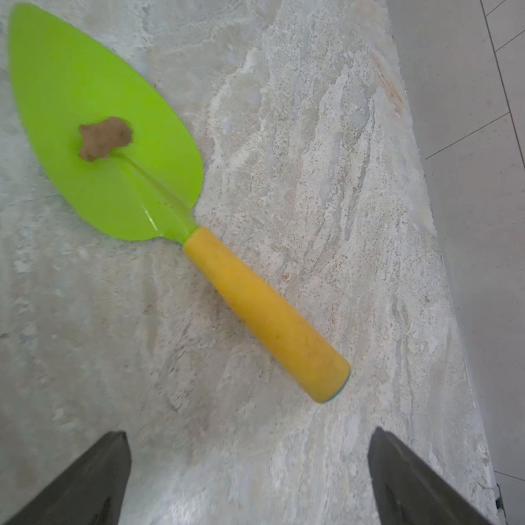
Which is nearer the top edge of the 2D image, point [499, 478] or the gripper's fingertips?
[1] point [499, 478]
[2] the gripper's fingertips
[2] the gripper's fingertips
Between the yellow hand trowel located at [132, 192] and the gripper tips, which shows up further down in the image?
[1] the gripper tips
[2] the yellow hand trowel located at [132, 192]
[1] the gripper tips
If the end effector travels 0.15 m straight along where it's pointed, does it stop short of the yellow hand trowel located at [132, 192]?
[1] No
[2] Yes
[1] No
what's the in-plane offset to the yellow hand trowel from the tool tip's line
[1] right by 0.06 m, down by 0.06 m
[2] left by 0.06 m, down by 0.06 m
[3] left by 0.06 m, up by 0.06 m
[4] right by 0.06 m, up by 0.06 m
[3] left by 0.06 m, up by 0.06 m
